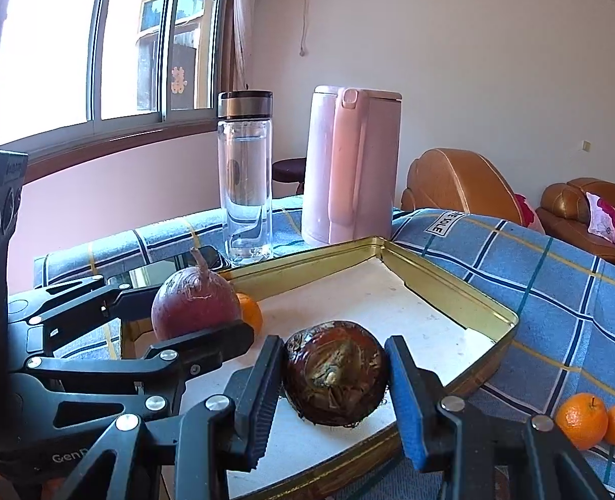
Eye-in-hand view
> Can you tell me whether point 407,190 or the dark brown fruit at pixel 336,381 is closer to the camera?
the dark brown fruit at pixel 336,381
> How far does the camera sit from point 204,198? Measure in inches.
76in
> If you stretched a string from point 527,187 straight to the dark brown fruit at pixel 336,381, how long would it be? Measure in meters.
2.77m
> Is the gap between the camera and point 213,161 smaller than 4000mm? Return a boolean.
true
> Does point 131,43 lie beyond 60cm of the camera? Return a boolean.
true
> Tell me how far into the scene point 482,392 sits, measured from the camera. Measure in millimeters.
203mm
